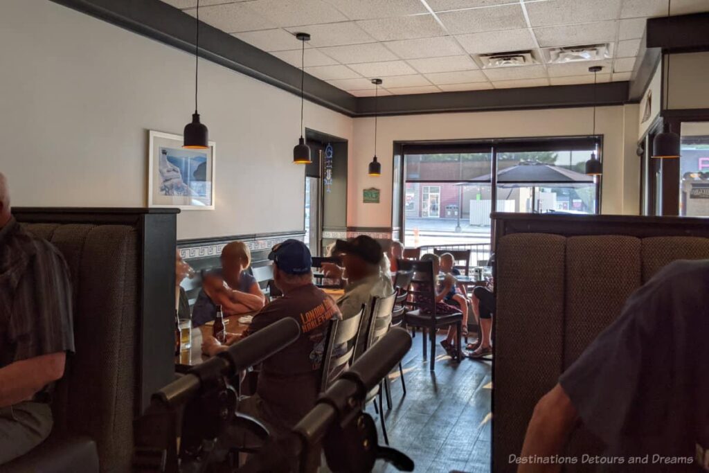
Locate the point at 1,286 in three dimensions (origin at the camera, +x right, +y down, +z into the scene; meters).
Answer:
(-1.10, 0.16, 1.76)

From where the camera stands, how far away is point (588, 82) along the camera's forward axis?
7.57 meters

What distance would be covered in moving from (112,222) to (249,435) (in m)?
1.03

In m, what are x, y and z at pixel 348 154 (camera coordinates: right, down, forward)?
(-0.09, -1.27, 8.77)

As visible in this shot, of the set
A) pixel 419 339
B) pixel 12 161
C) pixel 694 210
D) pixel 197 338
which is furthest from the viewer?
pixel 419 339

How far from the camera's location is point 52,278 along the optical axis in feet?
5.97

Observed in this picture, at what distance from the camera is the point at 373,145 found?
880 centimetres

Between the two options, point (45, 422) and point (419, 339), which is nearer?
point (45, 422)

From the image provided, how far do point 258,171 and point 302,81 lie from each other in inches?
56.5

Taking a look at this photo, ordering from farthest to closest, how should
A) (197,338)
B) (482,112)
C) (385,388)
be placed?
1. (482,112)
2. (385,388)
3. (197,338)

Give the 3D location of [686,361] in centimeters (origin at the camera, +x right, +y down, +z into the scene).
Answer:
(58, 22, 99)

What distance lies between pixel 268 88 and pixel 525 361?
5480mm

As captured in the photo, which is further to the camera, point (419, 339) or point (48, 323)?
point (419, 339)

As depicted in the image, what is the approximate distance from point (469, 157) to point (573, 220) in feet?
22.6

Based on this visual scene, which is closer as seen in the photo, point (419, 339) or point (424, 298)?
point (424, 298)

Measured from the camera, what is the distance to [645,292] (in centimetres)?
101

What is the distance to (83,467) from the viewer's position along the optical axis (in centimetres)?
190

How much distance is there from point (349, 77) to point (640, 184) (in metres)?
4.08

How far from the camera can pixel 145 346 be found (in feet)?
6.77

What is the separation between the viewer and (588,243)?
176 cm

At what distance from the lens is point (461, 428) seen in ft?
13.1

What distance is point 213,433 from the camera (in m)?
0.90

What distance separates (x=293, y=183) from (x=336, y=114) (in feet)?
5.28
